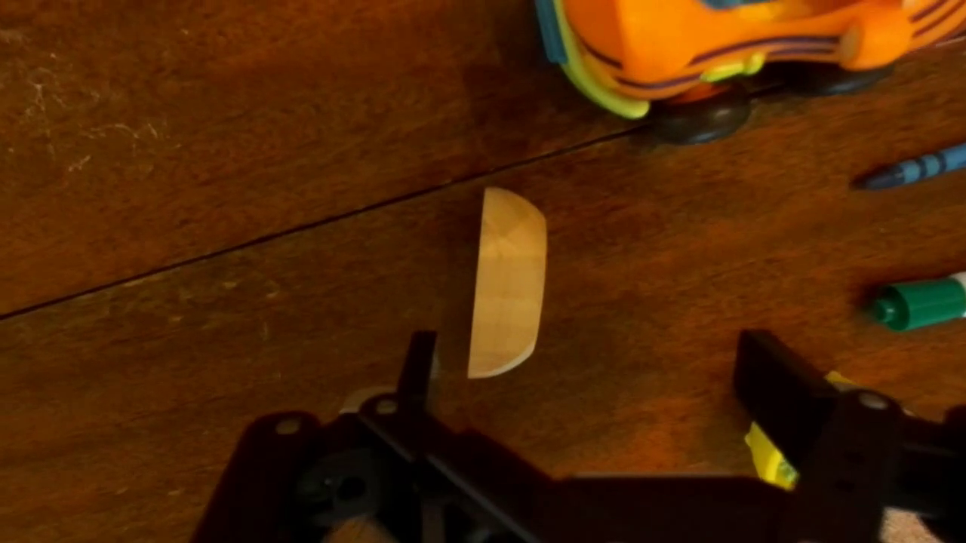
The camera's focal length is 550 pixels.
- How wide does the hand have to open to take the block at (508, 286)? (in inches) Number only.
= 0.9
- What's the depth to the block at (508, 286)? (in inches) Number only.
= 7.2
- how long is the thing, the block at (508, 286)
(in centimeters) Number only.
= 6.3
